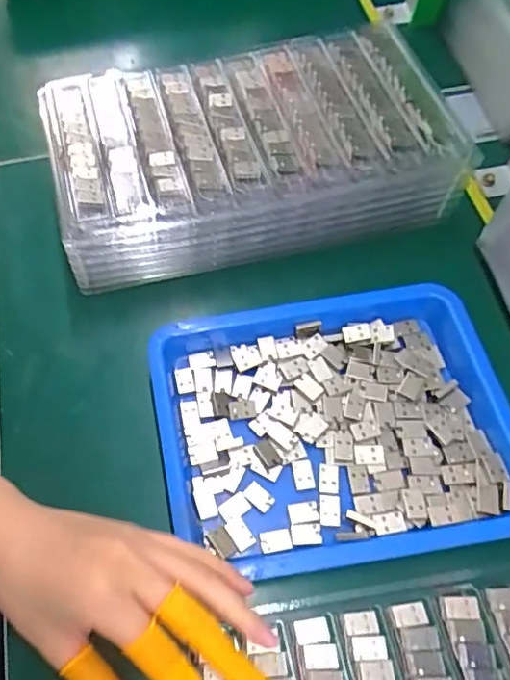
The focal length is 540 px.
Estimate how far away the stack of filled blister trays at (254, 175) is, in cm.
42.8
